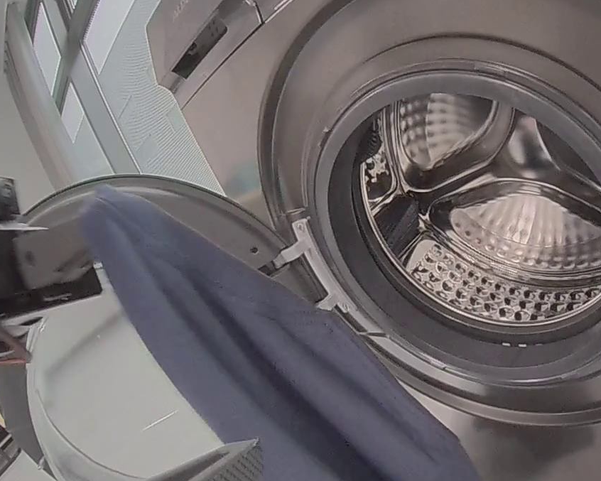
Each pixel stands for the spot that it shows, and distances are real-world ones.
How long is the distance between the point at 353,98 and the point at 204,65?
7.58 inches

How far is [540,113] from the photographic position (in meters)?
0.190

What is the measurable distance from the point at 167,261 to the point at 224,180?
12.32 inches

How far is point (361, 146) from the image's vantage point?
0.373m

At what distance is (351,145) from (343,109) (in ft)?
0.168

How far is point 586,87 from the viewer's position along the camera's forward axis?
0.166 meters

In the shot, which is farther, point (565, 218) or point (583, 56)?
point (565, 218)

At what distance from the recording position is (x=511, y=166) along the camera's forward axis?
49.1cm

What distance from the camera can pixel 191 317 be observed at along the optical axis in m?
0.185

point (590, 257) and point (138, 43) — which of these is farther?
point (138, 43)

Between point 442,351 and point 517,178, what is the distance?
304mm

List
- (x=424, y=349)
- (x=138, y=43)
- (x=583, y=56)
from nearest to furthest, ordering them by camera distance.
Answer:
(x=583, y=56), (x=424, y=349), (x=138, y=43)

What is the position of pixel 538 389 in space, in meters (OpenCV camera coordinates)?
(0.239, 0.159, 0.311)

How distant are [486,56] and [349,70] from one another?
0.375 ft

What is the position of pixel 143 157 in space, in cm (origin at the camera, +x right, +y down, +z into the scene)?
(-105.1, -53.7, 246.3)

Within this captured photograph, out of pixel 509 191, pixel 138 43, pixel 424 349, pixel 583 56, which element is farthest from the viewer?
pixel 138 43

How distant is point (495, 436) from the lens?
1.283ft

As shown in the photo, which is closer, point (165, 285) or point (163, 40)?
point (165, 285)

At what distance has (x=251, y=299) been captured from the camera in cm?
19.1

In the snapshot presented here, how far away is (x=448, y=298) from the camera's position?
48.1 centimetres

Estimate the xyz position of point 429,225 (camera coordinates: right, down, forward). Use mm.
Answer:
(239, -30, 667)

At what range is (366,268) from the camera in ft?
1.418

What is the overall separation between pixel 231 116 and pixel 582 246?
52.3cm
